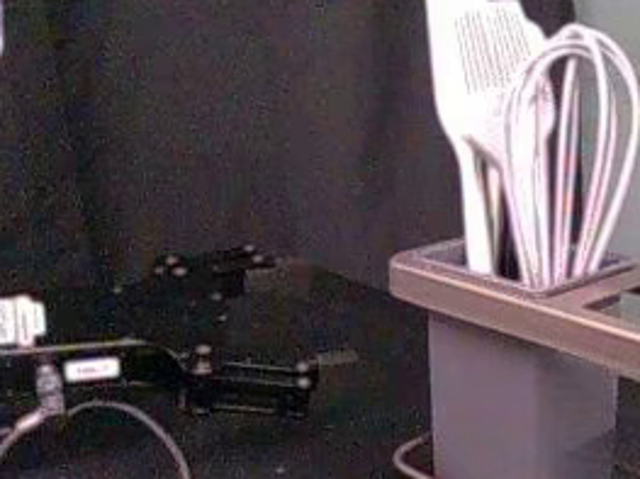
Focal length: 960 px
Depth-wise, which is further back, the spot at (149, 339) or the spot at (37, 23)? Return JSON.
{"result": "spot at (37, 23)"}
Let me know the depth of the spot at (103, 100). In millimeters, please. Return JSON.
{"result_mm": 867}
Which one is farther, camera-wise: the spot at (456, 232) or the spot at (478, 317)? Return JSON.
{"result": "spot at (456, 232)"}
Compare the depth of the spot at (400, 76) and the spot at (451, 368). Which is farther? Return JSON.
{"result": "spot at (400, 76)"}
